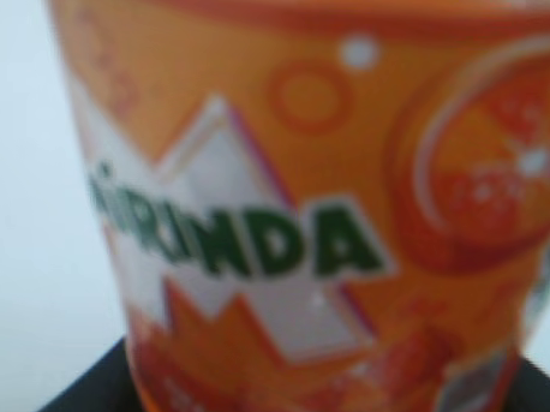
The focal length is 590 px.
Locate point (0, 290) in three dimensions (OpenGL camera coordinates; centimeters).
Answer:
(-10.4, -3.2, -23.1)

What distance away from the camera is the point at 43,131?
0.976 ft

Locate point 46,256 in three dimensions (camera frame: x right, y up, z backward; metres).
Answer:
(-0.092, -0.020, -0.243)

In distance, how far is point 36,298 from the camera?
22.8 centimetres

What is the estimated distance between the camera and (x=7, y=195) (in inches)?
10.50

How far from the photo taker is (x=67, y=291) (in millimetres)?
231

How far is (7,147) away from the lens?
28.9 centimetres

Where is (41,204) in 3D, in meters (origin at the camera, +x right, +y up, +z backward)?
(-0.102, 0.001, -0.263)

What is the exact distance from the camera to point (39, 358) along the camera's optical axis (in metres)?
0.21

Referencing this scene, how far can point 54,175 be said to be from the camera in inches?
10.86

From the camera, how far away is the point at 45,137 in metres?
0.29

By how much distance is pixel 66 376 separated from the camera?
20.6cm
